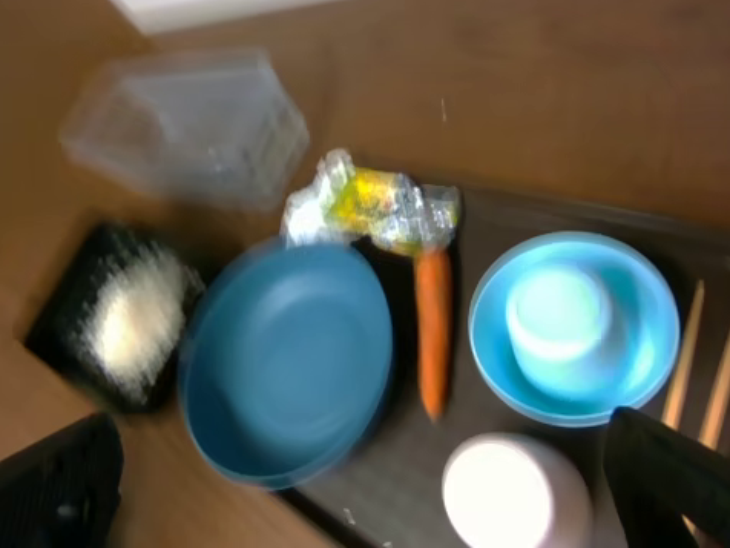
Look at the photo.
Is the black tray at pixel (374, 504) leftward or rightward of the gripper?
right
From the wrist camera, does the white cup at pixel (514, 491) show up left or right of the gripper?
right
What up/down adjustment of the end effector, in its own frame, centers it on the black tray at pixel (374, 504), in mm?
233 down
